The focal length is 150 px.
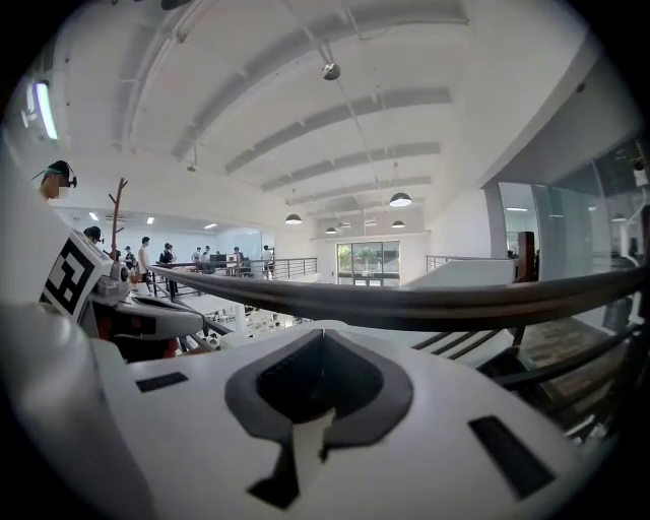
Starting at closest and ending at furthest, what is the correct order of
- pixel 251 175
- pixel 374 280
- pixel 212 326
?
pixel 212 326
pixel 251 175
pixel 374 280

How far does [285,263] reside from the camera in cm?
565.0

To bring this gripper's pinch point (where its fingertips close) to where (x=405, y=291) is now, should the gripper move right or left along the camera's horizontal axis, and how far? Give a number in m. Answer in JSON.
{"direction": "right", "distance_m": 0.151}

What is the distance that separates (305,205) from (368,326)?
622.1 cm

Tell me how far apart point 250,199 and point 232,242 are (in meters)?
1.618

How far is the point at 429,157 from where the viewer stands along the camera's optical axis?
124.16 inches

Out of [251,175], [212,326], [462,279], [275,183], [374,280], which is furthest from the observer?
[374,280]

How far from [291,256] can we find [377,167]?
421.8 centimetres

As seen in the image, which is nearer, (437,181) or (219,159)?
(219,159)

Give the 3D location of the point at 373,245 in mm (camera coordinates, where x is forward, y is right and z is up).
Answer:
(5928, 1875, 383)

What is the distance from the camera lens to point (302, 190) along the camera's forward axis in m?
5.317

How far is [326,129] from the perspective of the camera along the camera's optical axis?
2.730m

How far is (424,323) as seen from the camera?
232 millimetres

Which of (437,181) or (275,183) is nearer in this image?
(437,181)

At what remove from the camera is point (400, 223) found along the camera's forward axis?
5.468 metres

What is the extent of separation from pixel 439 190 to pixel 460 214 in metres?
1.436

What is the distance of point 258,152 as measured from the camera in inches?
125.26

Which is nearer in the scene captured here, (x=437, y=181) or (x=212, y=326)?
(x=212, y=326)

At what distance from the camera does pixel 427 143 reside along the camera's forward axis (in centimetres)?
282.2

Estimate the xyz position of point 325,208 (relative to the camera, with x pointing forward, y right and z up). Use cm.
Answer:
(605.2, -2.4, 187.5)

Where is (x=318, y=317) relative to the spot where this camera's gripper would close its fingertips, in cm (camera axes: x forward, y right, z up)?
(22.0, -1.0, -8.7)

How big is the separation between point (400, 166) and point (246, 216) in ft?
16.671

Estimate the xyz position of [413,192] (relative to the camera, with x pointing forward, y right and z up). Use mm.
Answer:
(4857, 3164, 2253)

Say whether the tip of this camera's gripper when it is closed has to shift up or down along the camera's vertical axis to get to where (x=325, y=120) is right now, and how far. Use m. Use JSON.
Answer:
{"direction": "up", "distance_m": 2.734}

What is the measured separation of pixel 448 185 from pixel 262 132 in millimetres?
4519

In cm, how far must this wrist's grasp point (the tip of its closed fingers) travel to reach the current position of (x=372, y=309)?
19.6

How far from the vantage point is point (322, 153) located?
3.593m
